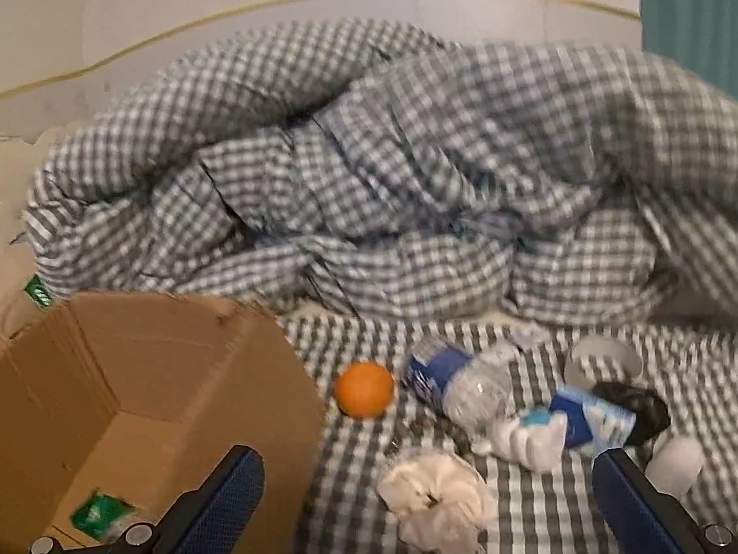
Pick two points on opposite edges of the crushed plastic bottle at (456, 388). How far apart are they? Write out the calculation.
Actual size ≈ 5.7 cm
Edges: (443, 415), (473, 355)
Size in the image = √((473 - 443)² + (415 - 355)²) = 67 px
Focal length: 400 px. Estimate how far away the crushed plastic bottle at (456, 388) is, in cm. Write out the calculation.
Depth = focal length × actual size / size in the image = 400 × 5.7 / 67 = 34.0 cm
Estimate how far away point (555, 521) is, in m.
0.275
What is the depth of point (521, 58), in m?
0.317
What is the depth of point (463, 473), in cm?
28.3
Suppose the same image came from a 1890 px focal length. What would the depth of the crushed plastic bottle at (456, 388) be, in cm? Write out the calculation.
Depth = focal length × actual size / size in the image = 1890 × 5.7 / 67 = 160.8 cm
